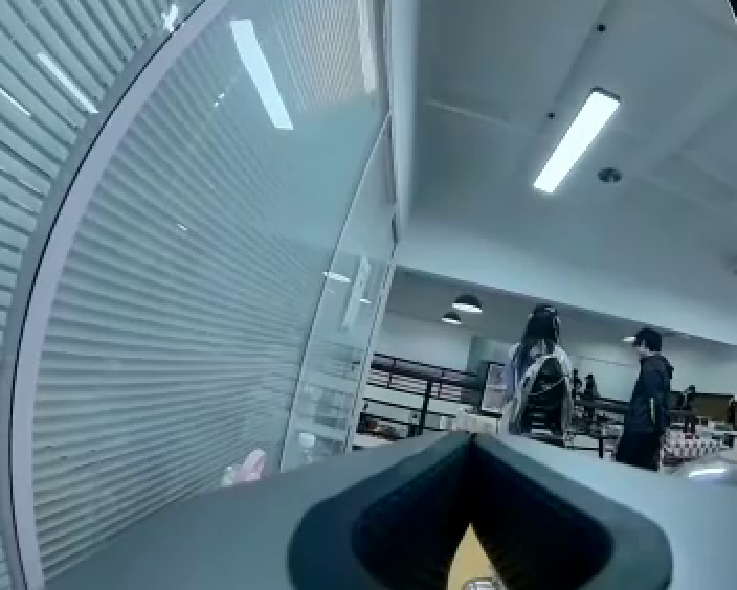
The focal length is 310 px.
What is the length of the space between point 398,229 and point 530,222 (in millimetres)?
1745

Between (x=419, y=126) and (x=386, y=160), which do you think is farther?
(x=419, y=126)

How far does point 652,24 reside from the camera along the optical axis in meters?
1.196

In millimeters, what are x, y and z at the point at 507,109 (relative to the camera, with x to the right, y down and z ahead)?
(1257, -1837, 2582)

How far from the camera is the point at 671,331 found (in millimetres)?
2986

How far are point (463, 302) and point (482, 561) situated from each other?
14.606 feet

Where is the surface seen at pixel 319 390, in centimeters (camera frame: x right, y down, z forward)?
(-27.7, 51.1, 173.7)

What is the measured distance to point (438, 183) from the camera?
3727mm

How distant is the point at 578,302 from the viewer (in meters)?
3.246

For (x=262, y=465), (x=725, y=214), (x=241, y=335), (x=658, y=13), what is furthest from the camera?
(x=725, y=214)

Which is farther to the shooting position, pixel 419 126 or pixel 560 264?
pixel 560 264

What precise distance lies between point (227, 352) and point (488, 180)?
3.728 metres

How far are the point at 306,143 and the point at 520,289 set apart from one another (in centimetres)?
316.7

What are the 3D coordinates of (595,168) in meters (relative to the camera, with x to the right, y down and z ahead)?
(2.474, -1.470, 2.768)

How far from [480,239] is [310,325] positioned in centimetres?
276.8

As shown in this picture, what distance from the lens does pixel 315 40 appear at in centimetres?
73.0

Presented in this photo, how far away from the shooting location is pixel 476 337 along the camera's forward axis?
5217 millimetres

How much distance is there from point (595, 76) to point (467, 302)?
3.580 metres

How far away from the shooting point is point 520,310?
4.580 m

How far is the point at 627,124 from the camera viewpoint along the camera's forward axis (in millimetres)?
2090

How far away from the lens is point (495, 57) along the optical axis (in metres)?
2.119

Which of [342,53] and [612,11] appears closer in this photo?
[342,53]

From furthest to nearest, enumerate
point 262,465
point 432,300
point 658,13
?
1. point 432,300
2. point 658,13
3. point 262,465
